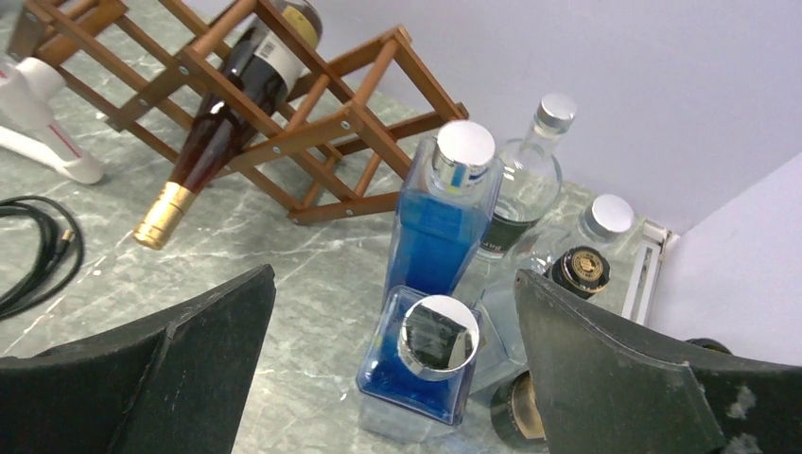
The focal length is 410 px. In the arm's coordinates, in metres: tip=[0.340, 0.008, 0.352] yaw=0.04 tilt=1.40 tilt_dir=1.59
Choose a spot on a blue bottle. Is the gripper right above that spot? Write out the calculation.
Blue bottle: at (452, 183)
Going straight down, the gripper lands at: (372, 402)
Gap right in the picture: about 0.038 m
Gap up in the picture: about 0.086 m
Picture right, in the arm's axes = (cos(yaw), sin(yaw)) = (cos(0.04), sin(0.04)) = (0.999, 0.040)
Picture up, in the arm's axes = (-sin(yaw), cos(yaw)) = (-0.040, 0.999)
Move = gap right * picture right + gap up * picture up = 0.038 * (0.999, 0.040) + 0.086 * (-0.040, 0.999) = (0.035, 0.087) m
New position = tip + move = (0.340, 0.008) + (0.035, 0.087) = (0.375, 0.095) m
Length of the move = sqrt(0.035^2 + 0.087^2) = 0.094 m
Lined up (within 0.02 m)? 0.094 >= 0.02, so no
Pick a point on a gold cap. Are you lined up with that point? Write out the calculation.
Gold cap: at (154, 229)
Going straight down, the gripper lands at: (372, 402)
Gap right in the picture: about -0.210 m
Gap up in the picture: about 0.129 m
Picture right, in the arm's axes = (cos(yaw), sin(yaw)) = (cos(0.04), sin(0.04)) = (0.999, 0.040)
Picture up, in the arm's axes = (-sin(yaw), cos(yaw)) = (-0.040, 0.999)
Move = gap right * picture right + gap up * picture up = -0.210 * (0.999, 0.040) + 0.129 * (-0.040, 0.999) = (-0.215, 0.120) m
New position = tip + move = (0.340, 0.008) + (-0.215, 0.120) = (0.125, 0.128) m
Length of the move = sqrt((-0.215)^2 + 0.120^2) = 0.246 m
Lined up (within 0.02 m)? 0.246 >= 0.02, so no
